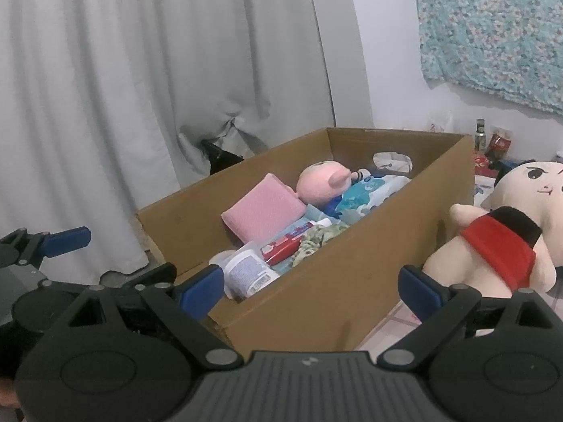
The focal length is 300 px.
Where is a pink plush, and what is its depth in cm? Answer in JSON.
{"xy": [322, 182], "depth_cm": 45.6}
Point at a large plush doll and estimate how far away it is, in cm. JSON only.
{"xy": [550, 221], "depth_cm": 17.7}
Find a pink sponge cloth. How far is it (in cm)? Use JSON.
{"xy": [271, 205], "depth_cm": 45.7}
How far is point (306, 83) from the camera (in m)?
1.387
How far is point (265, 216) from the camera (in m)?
0.445
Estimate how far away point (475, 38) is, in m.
1.235
